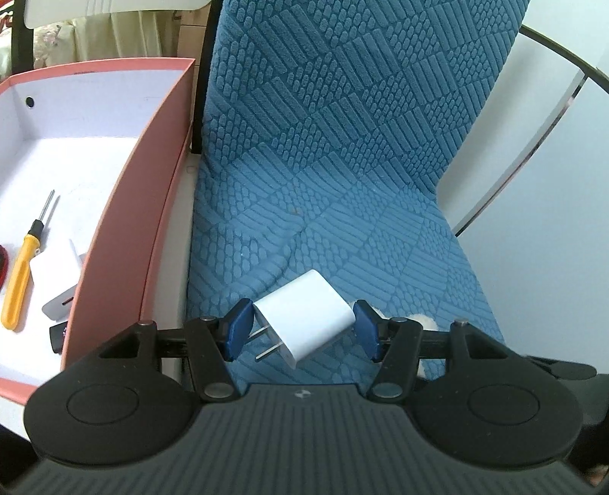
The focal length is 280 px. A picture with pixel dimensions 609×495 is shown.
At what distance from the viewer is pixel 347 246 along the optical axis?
320mm

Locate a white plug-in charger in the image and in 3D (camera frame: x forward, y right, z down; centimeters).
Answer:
(304,318), at (14.5, -0.1, 4.2)

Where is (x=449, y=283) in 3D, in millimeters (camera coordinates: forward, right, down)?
(334, 187, 59)

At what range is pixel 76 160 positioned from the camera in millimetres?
275

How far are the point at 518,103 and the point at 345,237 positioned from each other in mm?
410

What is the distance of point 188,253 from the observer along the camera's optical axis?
26.1 cm

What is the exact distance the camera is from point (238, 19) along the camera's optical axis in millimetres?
203

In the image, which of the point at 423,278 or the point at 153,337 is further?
the point at 423,278

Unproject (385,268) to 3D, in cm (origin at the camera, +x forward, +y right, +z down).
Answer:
(31.9, 9.1, 3.4)

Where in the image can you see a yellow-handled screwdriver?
[23,274]

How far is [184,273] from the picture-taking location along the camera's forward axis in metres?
0.247

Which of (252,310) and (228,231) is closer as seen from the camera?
(252,310)

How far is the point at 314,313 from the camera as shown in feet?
0.483

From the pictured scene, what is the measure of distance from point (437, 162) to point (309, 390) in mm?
424

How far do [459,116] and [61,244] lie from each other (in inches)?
19.66

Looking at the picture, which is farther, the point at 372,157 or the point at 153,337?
the point at 372,157

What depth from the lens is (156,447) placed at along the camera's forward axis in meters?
0.038

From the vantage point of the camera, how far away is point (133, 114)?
11.70 inches

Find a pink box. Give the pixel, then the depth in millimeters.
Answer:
[126,225], 146 millimeters

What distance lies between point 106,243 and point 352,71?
0.290 metres
